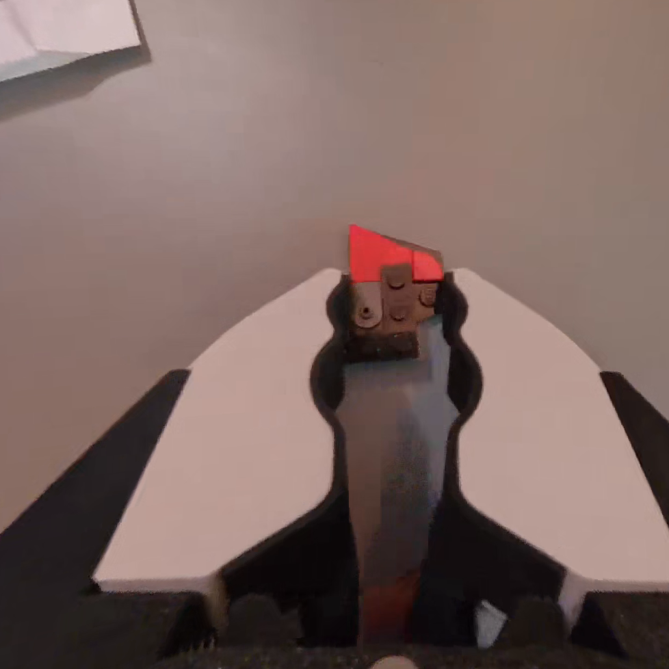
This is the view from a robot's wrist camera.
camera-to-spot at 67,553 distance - 2.8 inches
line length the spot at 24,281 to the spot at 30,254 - 0.3 inches
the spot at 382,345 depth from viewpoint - 5.4 inches
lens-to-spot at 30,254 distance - 6.2 inches
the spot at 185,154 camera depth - 6.1 inches
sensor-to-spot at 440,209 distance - 5.7 inches
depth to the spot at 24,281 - 6.2 inches
